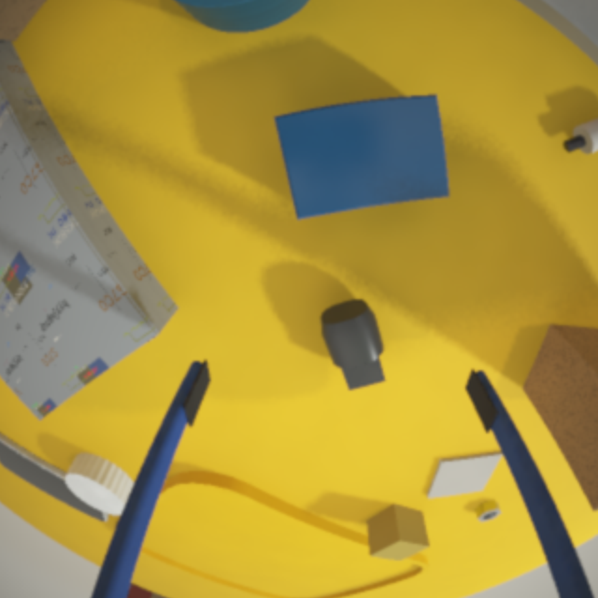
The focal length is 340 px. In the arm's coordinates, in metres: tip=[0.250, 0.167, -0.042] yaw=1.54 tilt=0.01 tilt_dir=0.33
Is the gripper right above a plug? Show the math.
Plug: pixel (354, 342)
Where the gripper would land: (340, 347)
Offset right in the picture ≈ 0.005 m
Offset up in the picture ≈ 0.003 m
Picture right, in the arm's axes = (cos(yaw), sin(yaw)) = (cos(1.54), sin(1.54)) = (0.031, 1.000)
Picture up, in the arm's axes = (-sin(yaw), cos(yaw)) = (-1.000, 0.031)
Move = offset right × picture right + offset up × picture up = 0.005 × (0.031, 1.000) + 0.003 × (-1.000, 0.031) = (-0.003, 0.005) m
New position = tip + move = (0.250, 0.167) + (-0.003, 0.005) = (0.247, 0.172) m
Distance to move = √((-0.003)² + 0.005²) = 0.006 m
Lined up (within 0.02 m)? 0.006 < 0.02, so yes
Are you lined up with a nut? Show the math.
Nut: pixel (484, 509)
Where the gripper would land: (340, 347)
Offset right in the picture ≈ 0.135 m
Offset up in the picture ≈ -0.163 m
Picture right, in the arm's axes = (cos(yaw), sin(yaw)) = (cos(1.54), sin(1.54)) = (0.031, 1.000)
Picture up, in the arm's axes = (-sin(yaw), cos(yaw)) = (-1.000, 0.031)
Move = offset right × picture right + offset up × picture up = 0.135 × (0.031, 1.000) + (-0.163) × (-1.000, 0.031) = (0.167, 0.130) m
New position = tip + move = (0.250, 0.167) + (0.167, 0.130) = (0.417, 0.297) m
Distance to move = √(0.167² + 0.130²) = 0.212 m
Lined up (within 0.02 m)? 0.212 ≥ 0.02, so no
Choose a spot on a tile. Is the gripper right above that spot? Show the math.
Tile: pixel (462, 473)
Where the gripper would land: (340, 347)
Offset right in the picture ≈ 0.094 m
Offset up in the picture ≈ -0.111 m
Picture right, in the arm's axes = (cos(yaw), sin(yaw)) = (cos(1.54), sin(1.54)) = (0.031, 1.000)
Picture up, in the arm's axes = (-sin(yaw), cos(yaw)) = (-1.000, 0.031)
Move = offset right × picture right + offset up × picture up = 0.094 × (0.031, 1.000) + (-0.111) × (-1.000, 0.031) = (0.114, 0.091) m
New position = tip + move = (0.250, 0.167) + (0.114, 0.091) = (0.364, 0.258) m
Distance to move = √(0.114² + 0.091²) = 0.146 m
Lined up (within 0.02 m)? 0.146 ≥ 0.02, so no
